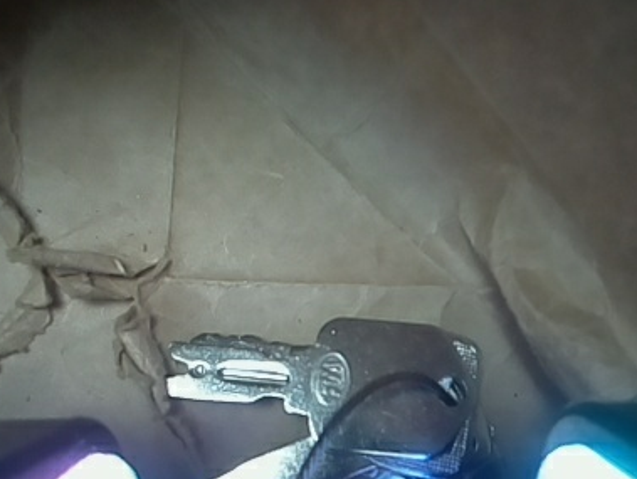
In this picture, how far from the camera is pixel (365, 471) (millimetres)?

Around 90 millimeters.

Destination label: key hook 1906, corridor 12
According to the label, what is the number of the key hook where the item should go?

The item should go on key hook 1906.

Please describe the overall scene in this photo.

A close-up view shows a wrinkled, brownish, paper-like surface with creases and some torn or crumpled edges on the left. Metal keys joined by a dark ring rest near the bottom centre. Bright bluish and purplish highlights appear on the gripper parts in the two lower corners.

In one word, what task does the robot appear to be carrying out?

Grasping

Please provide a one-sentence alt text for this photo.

Metal keys on a ring lie on a creased brown surface, near the brightly lit tips of a gripper.

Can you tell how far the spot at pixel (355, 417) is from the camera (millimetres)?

Around 92 millimeters.

